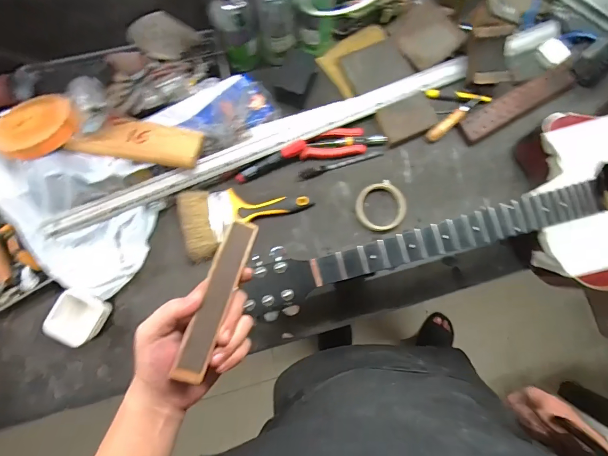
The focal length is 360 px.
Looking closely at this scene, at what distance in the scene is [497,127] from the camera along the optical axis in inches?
26.34

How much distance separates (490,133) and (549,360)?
1.055m

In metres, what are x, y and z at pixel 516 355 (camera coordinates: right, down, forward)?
(0.787, 0.471, 1.290)

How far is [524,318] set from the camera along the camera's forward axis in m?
1.280

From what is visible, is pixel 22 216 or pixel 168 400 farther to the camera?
pixel 22 216

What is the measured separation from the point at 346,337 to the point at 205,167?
96.4cm

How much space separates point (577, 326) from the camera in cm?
126.9

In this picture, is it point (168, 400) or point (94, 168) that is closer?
point (168, 400)

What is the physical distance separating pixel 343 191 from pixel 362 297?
0.657 ft

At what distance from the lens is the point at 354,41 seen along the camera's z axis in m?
0.715

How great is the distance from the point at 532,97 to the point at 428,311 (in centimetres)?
88.5

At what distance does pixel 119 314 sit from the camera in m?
0.673

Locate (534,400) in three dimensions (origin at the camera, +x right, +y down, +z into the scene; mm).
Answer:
(369, 276, 554)

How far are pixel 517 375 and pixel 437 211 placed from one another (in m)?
0.998

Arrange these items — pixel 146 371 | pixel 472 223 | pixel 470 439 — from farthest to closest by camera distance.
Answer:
pixel 472 223 → pixel 146 371 → pixel 470 439

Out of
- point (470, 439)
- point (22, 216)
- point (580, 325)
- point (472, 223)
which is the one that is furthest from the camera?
point (580, 325)

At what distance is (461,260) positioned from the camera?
0.661 meters

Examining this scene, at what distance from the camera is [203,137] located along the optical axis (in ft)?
2.111

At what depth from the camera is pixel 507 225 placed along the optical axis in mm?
539

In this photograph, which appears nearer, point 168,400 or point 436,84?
point 168,400

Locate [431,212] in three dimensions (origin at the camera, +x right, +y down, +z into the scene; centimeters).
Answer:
(24.3, -3.0, 67.2)

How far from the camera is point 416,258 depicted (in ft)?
1.777

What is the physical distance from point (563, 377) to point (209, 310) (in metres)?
1.472
